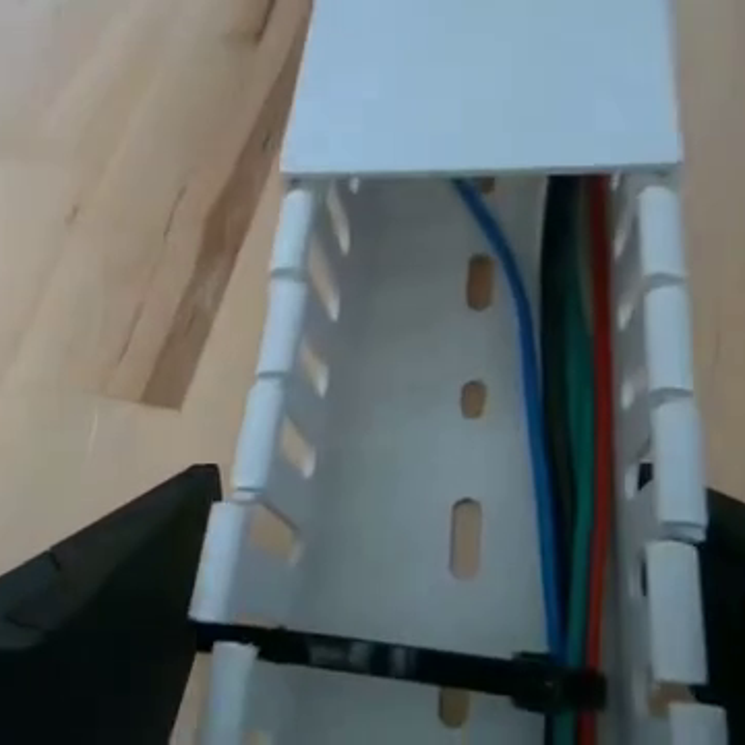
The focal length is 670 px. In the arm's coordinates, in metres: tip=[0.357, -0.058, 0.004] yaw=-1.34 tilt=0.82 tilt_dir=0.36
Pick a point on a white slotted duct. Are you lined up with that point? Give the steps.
White slotted duct: at (470, 448)
Spot straight below the gripper: (431, 503)
Gap right in the image: about 0.007 m
Gap up in the image: about 0.010 m
Image right, in the arm's axes = (cos(yaw), sin(yaw)) = (cos(-1.34), sin(-1.34)) = (0.229, -0.973)
Image up, in the arm's axes = (-sin(yaw), cos(yaw)) = (0.973, 0.229)
Move = gap right * image right + gap up * image up = 0.007 * (0.229, -0.973) + 0.010 * (0.973, 0.229) = (0.011, -0.005) m
Goal = tip + move = (0.357, -0.058) + (0.011, -0.005) = (0.368, -0.063) m
Distance to move = sqrt(0.011^2 + (-0.005)^2) = 0.012 m
Lined up (within 0.02 m)? 0.012 < 0.02, so yes
